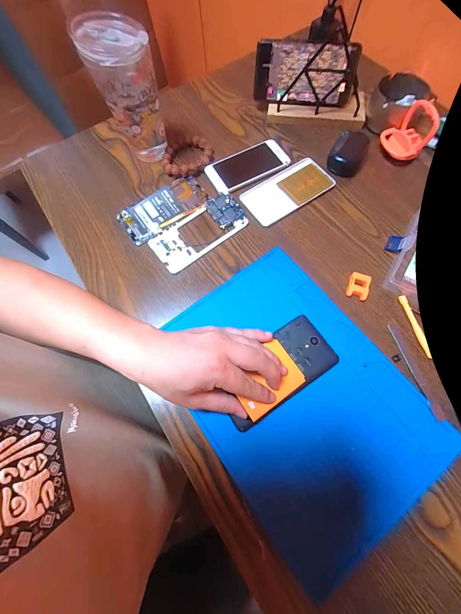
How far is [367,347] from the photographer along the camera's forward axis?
306mm

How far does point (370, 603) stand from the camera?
0.753 feet

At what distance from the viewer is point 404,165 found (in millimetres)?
411

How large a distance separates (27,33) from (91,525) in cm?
121.3

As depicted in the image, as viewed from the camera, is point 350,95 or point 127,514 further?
point 350,95

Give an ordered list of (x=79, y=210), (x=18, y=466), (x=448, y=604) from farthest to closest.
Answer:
(x=79, y=210)
(x=448, y=604)
(x=18, y=466)

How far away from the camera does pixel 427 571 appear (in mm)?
235

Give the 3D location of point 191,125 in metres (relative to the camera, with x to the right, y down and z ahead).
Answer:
(-0.074, -0.342, 0.460)

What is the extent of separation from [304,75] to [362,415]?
52.2 centimetres

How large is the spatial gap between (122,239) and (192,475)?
0.332 meters

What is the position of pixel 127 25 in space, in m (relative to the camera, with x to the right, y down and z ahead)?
(-0.126, -0.343, 0.298)

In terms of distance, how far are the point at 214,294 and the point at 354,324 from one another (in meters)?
0.190

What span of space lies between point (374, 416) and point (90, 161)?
0.587 metres

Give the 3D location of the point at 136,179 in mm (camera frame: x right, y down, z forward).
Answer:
(-160, -216, 415)

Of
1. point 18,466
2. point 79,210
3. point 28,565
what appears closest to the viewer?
point 28,565

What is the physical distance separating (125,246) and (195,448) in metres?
0.294

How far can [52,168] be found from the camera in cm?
43.2

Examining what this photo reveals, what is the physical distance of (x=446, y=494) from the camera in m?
0.255

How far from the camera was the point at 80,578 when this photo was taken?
19.3cm

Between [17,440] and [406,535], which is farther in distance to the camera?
[406,535]

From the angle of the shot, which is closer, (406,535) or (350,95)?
(406,535)

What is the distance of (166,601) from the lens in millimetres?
418

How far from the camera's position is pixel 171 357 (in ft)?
0.781
